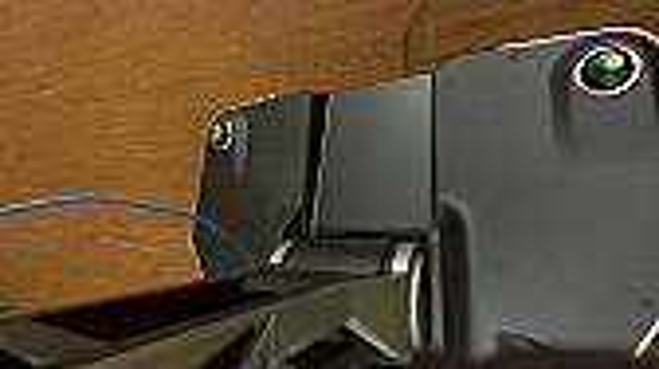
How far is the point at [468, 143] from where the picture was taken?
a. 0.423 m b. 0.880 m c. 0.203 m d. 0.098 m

a.

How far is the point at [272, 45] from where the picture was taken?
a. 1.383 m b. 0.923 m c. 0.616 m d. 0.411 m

b.

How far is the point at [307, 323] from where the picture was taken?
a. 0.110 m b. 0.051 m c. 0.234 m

c.

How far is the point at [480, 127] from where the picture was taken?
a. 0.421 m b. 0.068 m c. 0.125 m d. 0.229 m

a.

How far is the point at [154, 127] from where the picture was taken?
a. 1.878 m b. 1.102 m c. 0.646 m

b.

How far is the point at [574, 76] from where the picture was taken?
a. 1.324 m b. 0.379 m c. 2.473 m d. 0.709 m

b.

